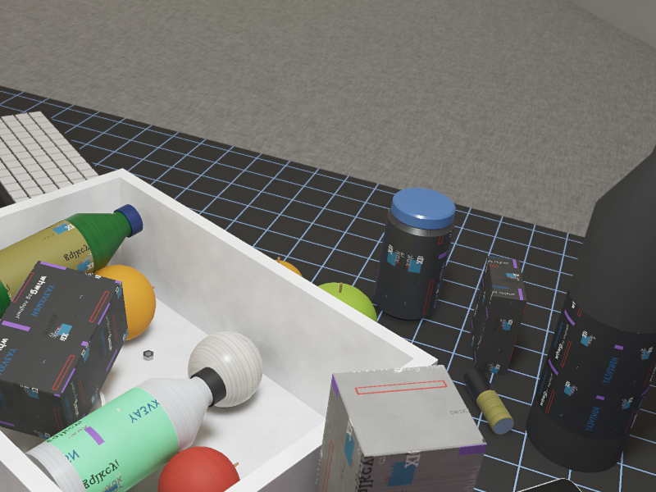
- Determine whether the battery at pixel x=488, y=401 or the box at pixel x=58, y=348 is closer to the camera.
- the box
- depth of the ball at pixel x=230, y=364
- approximately 73.9 cm
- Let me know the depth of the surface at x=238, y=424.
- approximately 76.0 cm
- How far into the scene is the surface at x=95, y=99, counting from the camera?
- approximately 287.8 cm
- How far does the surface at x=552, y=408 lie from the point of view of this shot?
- approximately 75.2 cm
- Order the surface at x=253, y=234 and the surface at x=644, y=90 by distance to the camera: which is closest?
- the surface at x=253, y=234
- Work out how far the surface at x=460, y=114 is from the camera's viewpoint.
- approximately 313.6 cm
